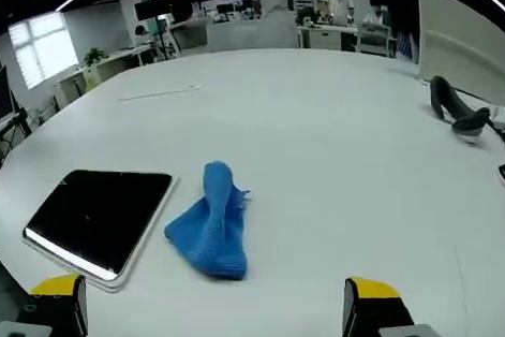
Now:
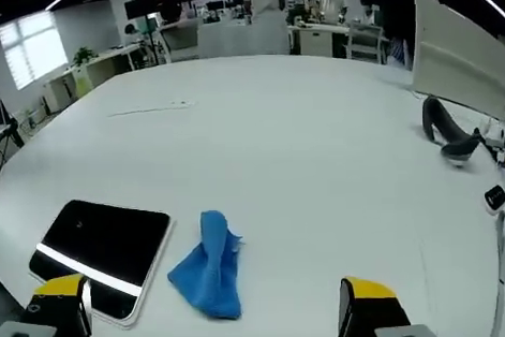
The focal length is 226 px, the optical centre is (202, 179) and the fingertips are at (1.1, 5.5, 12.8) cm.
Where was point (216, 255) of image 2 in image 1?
[219, 205]
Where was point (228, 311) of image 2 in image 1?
[232, 265]
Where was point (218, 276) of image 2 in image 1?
[221, 228]
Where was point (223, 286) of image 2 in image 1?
[227, 239]
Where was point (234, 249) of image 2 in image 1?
[239, 205]
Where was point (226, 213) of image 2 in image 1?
[232, 165]
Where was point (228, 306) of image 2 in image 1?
[233, 259]
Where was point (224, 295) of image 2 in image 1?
[228, 248]
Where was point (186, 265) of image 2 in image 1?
[185, 219]
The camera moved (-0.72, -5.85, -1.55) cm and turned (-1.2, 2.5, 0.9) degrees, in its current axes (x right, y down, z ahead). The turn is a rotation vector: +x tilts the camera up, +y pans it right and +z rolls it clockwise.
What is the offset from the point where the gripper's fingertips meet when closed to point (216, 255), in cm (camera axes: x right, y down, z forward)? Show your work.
In image 1: (219, 205)
Lens distortion: small
Without the rotation = (219, 205) rotated by (1.2, -2.5, -0.9) degrees = (209, 200)
Disparity in y = 200 − 255 = -55 px
Pixels from centre = 200 − 179 = 21 px
Depth = (focal length × move down − pixels from centre × move ahead) / disparity = (226 × (-5.85) − 21 × (-1.55)) / (-55) = (-1322.1 − (-32.55)) / (-55) = -1289.55 / (-55) = 23.4 cm
Right of the camera ≈ 1.4 cm
Down from the camera ≈ 8.2 cm
From the fingertips = (right, down, depth) − fingertips = (1.4, 8.2, 23.4) − (1.1, 5.5, 12.8) = (0.3, 2.7, 10.6) cm
Between the fingers? no
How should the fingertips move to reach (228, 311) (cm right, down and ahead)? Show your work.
In image 1: (232, 265)
Lens distortion: too large to triangulate
Estimated depth ≈ 18.9 cm
Right of the camera ≈ 2.5 cm
Down from the camera ≈ 12.7 cm
From the fingertips = (right, down, depth) − fingertips = (2.5, 12.7, 18.9) − (1.1, 5.5, 12.8) = (1.4, 7.2, 6.1) cm
Between the fingers? no
